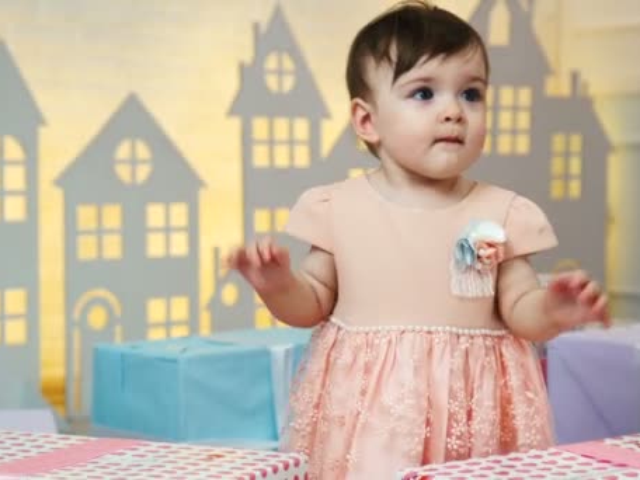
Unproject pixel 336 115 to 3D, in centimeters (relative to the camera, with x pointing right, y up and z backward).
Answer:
(3, 25, -280)

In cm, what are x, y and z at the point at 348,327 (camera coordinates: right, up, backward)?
(3, -10, -151)

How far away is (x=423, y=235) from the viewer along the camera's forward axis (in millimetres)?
1516

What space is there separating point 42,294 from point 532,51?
1.19 metres

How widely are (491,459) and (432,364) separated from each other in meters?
0.30

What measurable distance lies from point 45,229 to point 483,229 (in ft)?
4.03

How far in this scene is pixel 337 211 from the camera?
155cm

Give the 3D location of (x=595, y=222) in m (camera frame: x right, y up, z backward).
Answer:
(0.62, 0.04, -3.07)

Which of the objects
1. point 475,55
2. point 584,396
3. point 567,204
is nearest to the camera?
point 475,55

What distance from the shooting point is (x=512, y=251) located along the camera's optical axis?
1530 mm

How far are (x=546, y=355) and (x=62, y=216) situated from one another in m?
0.91

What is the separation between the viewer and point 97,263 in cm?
252

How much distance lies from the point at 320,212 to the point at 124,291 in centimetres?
107

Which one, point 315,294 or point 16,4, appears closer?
point 315,294

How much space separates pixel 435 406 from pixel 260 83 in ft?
4.34

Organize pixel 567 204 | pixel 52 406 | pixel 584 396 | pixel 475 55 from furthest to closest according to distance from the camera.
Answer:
pixel 567 204 > pixel 52 406 > pixel 584 396 > pixel 475 55

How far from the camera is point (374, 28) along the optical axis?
1.55 metres

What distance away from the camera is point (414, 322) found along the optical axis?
4.89ft

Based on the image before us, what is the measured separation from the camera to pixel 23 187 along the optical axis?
2.46 metres

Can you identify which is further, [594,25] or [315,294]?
[594,25]

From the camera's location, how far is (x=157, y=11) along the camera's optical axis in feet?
8.51

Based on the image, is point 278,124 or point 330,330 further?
point 278,124

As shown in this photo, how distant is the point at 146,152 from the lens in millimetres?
2556
